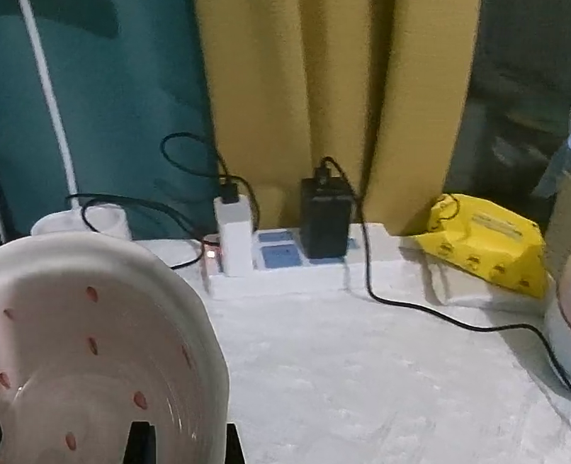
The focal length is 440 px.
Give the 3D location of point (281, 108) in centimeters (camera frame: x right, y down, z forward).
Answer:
(0.0, -10.5, 36.3)

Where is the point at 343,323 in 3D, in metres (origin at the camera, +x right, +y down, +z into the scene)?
(0.052, 0.077, 0.371)

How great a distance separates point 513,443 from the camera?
27.3 cm

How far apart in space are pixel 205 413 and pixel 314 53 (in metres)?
0.337

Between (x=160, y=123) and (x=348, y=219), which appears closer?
(x=348, y=219)

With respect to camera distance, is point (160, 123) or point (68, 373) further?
point (160, 123)

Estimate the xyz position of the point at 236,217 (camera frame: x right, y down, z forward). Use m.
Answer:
(-0.040, -0.012, 0.357)

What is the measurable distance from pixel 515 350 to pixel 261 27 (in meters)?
0.341

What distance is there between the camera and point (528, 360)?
0.340 metres

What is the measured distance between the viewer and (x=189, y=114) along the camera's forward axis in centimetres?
42.5

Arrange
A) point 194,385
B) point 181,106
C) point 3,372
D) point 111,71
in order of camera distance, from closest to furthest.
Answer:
point 194,385 → point 3,372 → point 111,71 → point 181,106

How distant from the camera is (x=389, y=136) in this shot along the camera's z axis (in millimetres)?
389

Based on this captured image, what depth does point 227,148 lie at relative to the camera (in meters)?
0.415

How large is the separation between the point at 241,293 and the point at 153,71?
0.229 metres

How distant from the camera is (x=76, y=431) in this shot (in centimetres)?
13.3

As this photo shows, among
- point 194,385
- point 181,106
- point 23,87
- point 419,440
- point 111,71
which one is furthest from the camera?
point 181,106

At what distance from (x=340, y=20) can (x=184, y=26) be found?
14.0 centimetres

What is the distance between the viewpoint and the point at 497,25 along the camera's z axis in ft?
1.903

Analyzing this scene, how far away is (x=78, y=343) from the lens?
0.143 meters

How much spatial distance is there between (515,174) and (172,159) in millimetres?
608

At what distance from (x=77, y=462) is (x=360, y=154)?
1.208ft

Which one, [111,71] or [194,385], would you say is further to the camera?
[111,71]

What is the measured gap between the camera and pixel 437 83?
361mm
